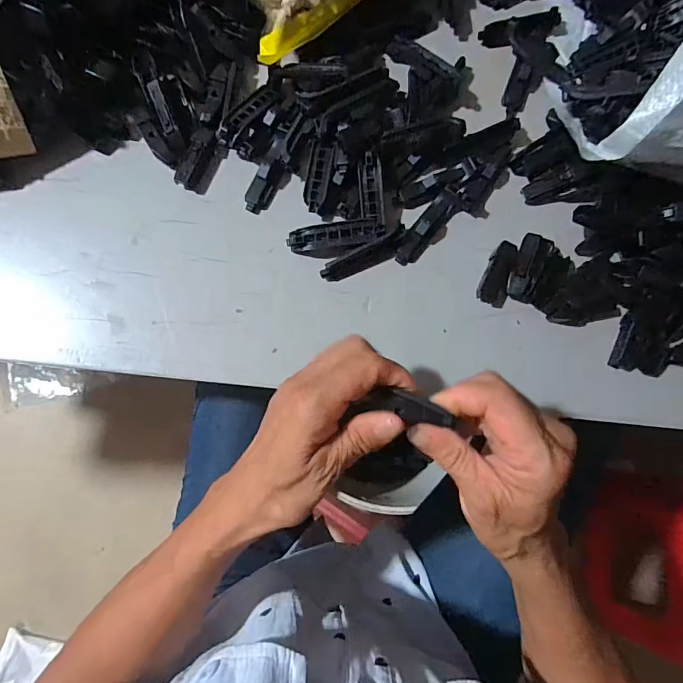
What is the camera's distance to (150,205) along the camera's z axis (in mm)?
345

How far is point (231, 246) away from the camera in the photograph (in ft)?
1.130

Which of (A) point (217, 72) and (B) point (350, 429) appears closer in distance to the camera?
(B) point (350, 429)

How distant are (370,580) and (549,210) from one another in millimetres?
381

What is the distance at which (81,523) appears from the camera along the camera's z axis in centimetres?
83.7

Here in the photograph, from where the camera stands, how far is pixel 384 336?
33.9cm

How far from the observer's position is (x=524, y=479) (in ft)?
0.703

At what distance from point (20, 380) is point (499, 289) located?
903 millimetres

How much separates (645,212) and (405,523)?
0.359 metres

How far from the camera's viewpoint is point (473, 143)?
1.170ft

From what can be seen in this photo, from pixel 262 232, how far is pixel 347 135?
10.1cm

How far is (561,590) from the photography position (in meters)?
0.255

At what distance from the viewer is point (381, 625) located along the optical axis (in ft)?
1.314

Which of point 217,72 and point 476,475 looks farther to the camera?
point 217,72

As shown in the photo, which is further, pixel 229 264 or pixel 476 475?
pixel 229 264

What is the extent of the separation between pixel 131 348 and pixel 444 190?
276 millimetres

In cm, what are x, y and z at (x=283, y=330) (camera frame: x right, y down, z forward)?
(-4.5, -0.8, 33.5)

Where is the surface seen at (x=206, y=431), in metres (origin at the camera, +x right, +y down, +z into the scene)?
(-0.135, 0.089, 0.426)

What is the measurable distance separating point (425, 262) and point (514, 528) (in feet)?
0.666

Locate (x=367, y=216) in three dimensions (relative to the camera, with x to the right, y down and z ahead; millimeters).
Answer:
(21, -99, 339)

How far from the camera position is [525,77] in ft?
1.212
